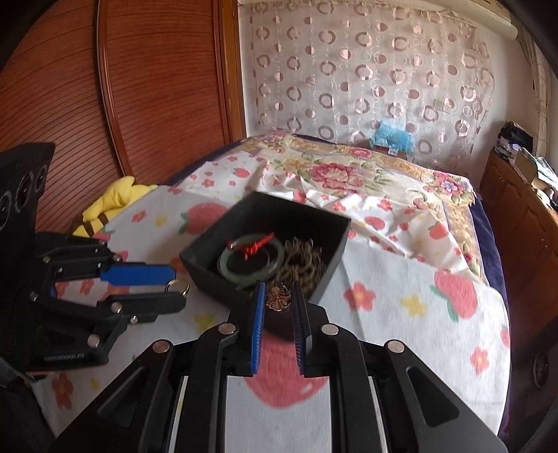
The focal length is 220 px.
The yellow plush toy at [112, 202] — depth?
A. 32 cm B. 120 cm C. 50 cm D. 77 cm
C
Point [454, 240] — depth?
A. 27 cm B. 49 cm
B
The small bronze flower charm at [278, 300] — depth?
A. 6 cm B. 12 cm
B
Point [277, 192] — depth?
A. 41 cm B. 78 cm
B
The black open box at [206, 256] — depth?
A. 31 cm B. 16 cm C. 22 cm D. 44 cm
C
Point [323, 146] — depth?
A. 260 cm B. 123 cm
B
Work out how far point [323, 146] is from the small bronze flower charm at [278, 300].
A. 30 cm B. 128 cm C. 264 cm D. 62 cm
B
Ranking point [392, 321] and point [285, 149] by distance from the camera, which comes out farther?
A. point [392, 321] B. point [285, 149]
B
